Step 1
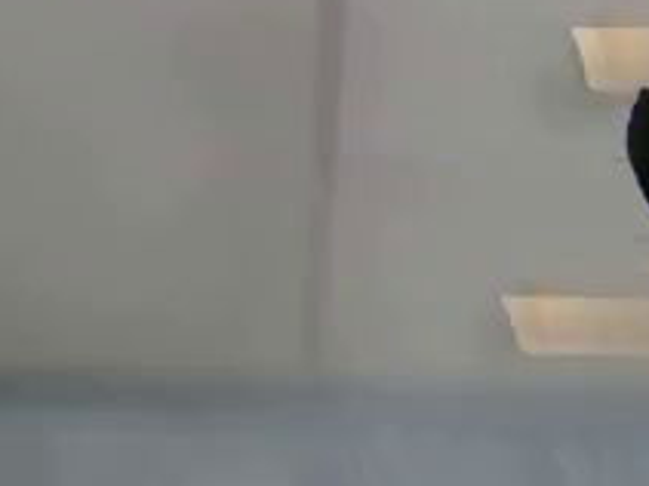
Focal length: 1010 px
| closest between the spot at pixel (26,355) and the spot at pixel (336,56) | The spot at pixel (336,56) |
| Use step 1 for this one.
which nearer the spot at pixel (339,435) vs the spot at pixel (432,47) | The spot at pixel (432,47) |
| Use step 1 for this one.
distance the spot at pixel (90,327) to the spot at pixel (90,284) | 0.057 m |
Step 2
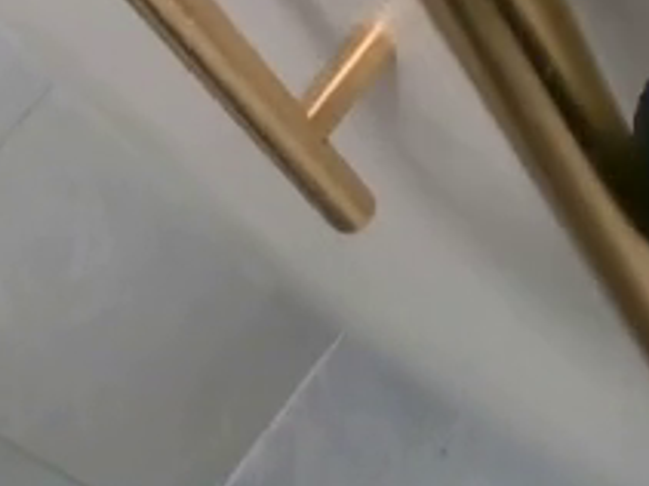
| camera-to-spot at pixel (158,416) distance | 0.773 m |
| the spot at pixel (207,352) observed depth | 0.779 m |
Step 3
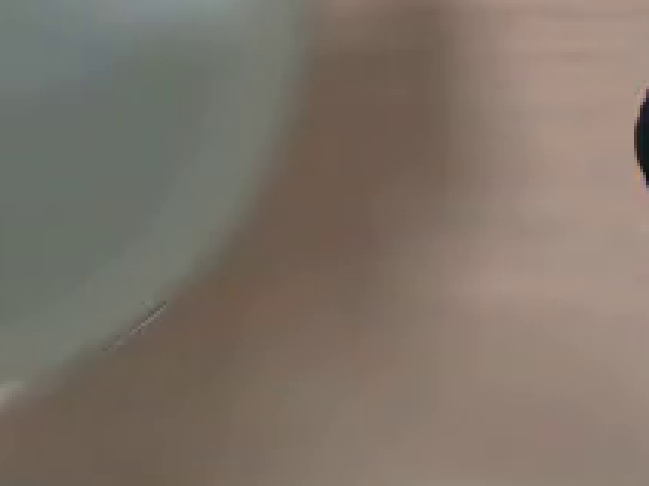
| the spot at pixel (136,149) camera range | 0.165 m |
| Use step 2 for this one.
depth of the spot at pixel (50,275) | 0.654 m |
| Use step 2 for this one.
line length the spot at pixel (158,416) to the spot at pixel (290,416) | 0.132 m |
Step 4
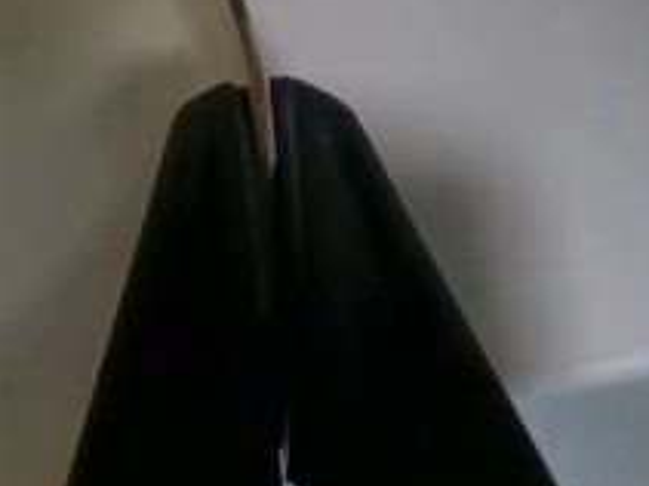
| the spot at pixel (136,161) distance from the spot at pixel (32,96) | 0.021 m |
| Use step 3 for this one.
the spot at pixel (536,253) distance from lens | 0.166 m |
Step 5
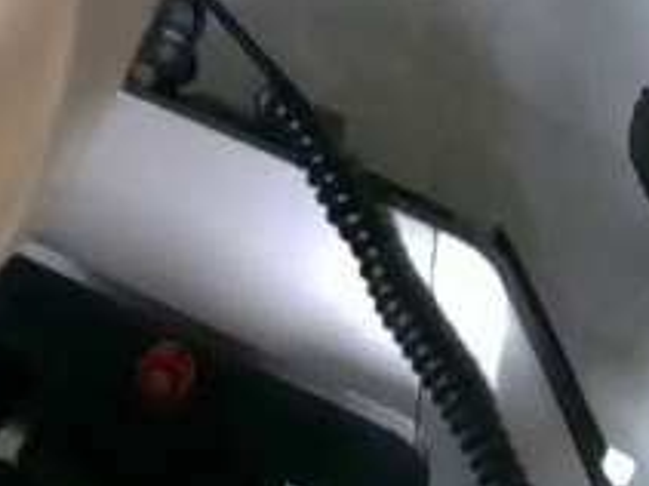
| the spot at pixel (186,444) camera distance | 0.486 m |
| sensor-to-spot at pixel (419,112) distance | 0.670 m |
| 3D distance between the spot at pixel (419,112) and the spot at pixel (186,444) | 0.287 m |
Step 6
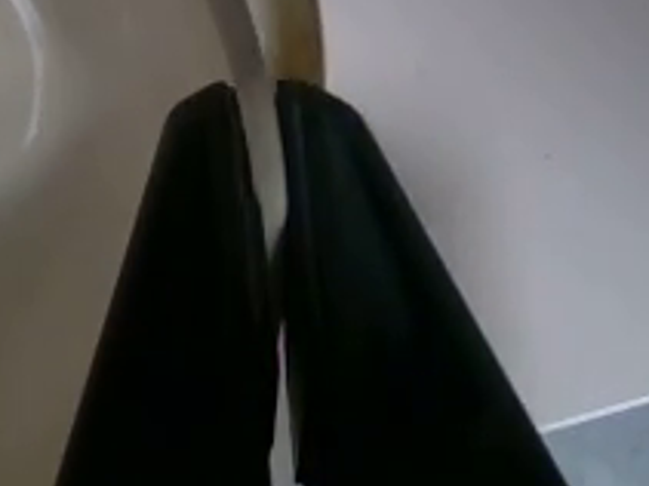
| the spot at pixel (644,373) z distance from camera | 0.162 m |
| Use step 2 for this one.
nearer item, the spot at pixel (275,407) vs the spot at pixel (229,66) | The spot at pixel (229,66) |
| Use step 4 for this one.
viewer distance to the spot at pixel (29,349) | 0.153 m |
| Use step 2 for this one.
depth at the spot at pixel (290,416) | 0.863 m |
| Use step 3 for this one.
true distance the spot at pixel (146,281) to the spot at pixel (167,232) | 0.009 m |
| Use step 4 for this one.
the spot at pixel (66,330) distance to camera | 0.152 m |
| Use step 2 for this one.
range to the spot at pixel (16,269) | 0.635 m |
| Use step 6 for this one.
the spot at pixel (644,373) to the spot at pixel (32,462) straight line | 0.092 m |
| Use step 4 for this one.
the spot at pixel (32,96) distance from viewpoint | 0.151 m |
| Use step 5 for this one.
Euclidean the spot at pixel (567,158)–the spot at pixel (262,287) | 0.283 m |
